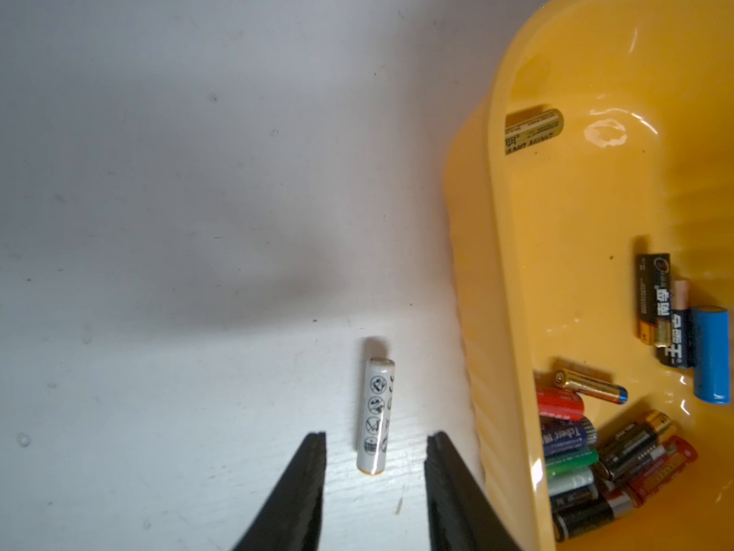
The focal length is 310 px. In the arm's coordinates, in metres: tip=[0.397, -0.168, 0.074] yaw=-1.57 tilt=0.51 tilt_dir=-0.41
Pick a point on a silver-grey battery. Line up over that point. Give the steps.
Silver-grey battery: at (380, 366)
Going straight down, the gripper lands at: (352, 378)
Offset right in the image ≈ 0.012 m
Offset up in the image ≈ 0.008 m
Image right, in the arm's axes = (cos(yaw), sin(yaw)) = (cos(-1.57), sin(-1.57)) = (0.001, -1.000)
Image up, in the arm's axes = (-sin(yaw), cos(yaw)) = (1.000, 0.001)
Move = offset right × image right + offset up × image up = 0.012 × (0.001, -1.000) + 0.008 × (1.000, 0.001) = (0.008, -0.012) m
Goal = tip + move = (0.397, -0.168) + (0.008, -0.012) = (0.405, -0.180) m
Distance to move = √(0.008² + (-0.012)²) = 0.014 m
Lined up before moving (within 0.02 m)? 0.014 < 0.02, so yes
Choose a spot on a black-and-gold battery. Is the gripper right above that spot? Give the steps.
Black-and-gold battery: at (573, 381)
Going straight down, the gripper lands at: (352, 378)
Offset right in the image ≈ 0.118 m
Offset up in the image ≈ -0.005 m
Image right, in the arm's axes = (cos(yaw), sin(yaw)) = (cos(-1.57), sin(-1.57)) = (0.001, -1.000)
Image up, in the arm's axes = (-sin(yaw), cos(yaw)) = (1.000, 0.001)
Move = offset right × image right + offset up × image up = 0.118 × (0.001, -1.000) + (-0.005) × (1.000, 0.001) = (-0.005, -0.118) m
Goal = tip + move = (0.397, -0.168) + (-0.005, -0.118) = (0.392, -0.286) m
Distance to move = √((-0.005)² + (-0.118)²) = 0.118 m
Lined up (within 0.02 m)? 0.118 ≥ 0.02, so no
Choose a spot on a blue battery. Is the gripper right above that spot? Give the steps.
Blue battery: at (708, 316)
Going straight down, the gripper lands at: (352, 378)
Offset right in the image ≈ 0.188 m
Offset up in the image ≈ 0.027 m
Image right, in the arm's axes = (cos(yaw), sin(yaw)) = (cos(-1.57), sin(-1.57)) = (0.001, -1.000)
Image up, in the arm's axes = (-sin(yaw), cos(yaw)) = (1.000, 0.001)
Move = offset right × image right + offset up × image up = 0.188 × (0.001, -1.000) + 0.027 × (1.000, 0.001) = (0.027, -0.188) m
Goal = tip + move = (0.397, -0.168) + (0.027, -0.188) = (0.424, -0.356) m
Distance to move = √(0.027² + (-0.188)²) = 0.190 m
Lined up (within 0.02 m)? 0.190 ≥ 0.02, so no
